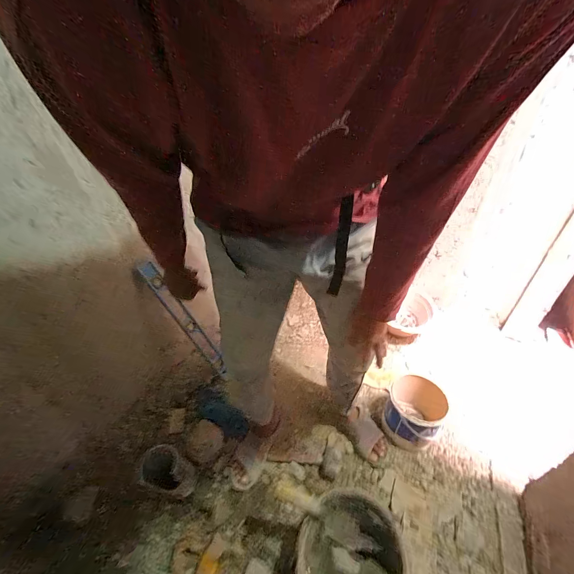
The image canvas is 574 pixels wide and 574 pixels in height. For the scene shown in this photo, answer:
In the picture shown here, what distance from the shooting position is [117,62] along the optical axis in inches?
11.08

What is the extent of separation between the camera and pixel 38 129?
0.621 meters

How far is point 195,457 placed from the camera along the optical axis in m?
0.929

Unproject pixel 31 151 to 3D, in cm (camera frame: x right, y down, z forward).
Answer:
(-58.9, -31.2, 61.4)

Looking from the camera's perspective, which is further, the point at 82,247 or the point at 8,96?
the point at 82,247

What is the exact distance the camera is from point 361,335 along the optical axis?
23.07 inches

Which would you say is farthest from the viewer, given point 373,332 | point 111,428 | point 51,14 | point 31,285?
point 111,428

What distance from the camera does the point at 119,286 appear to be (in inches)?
34.67

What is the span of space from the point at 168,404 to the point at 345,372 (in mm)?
845

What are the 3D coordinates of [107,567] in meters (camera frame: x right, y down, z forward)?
(-0.521, 0.814, 0.772)

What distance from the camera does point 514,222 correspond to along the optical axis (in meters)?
1.045

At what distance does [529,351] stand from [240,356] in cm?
140.8

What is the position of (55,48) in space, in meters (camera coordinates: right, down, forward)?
(-0.196, -0.201, 0.224)

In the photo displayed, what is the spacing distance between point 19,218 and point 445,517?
1.400 m

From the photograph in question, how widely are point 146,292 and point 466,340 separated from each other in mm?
1461

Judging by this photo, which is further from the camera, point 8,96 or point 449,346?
point 449,346

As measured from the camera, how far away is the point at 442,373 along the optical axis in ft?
4.101

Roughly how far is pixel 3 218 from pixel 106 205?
23.9 centimetres

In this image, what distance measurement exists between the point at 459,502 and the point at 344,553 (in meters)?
0.433

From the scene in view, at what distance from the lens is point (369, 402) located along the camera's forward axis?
107.6 cm

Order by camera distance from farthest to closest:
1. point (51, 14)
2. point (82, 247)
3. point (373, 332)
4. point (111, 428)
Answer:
point (111, 428) > point (82, 247) > point (373, 332) > point (51, 14)

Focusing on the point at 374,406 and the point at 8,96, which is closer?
the point at 8,96

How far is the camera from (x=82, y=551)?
2.567 feet
